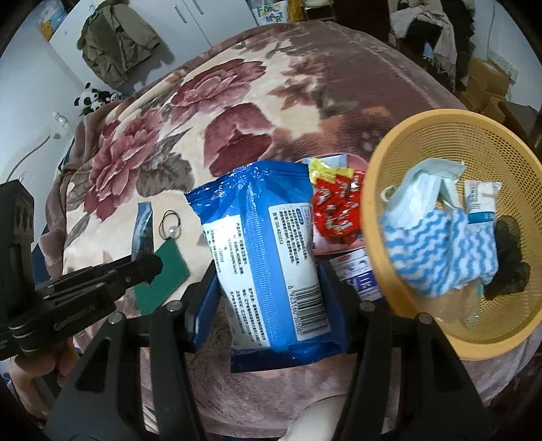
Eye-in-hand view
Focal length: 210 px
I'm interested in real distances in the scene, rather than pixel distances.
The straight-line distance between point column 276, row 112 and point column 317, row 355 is 433 mm.
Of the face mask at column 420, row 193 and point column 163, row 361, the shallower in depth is point column 163, row 361.
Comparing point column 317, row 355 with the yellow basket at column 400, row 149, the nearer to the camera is point column 317, row 355.
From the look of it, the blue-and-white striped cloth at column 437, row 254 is 154 mm from the camera.
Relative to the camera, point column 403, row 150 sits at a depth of 196 mm.
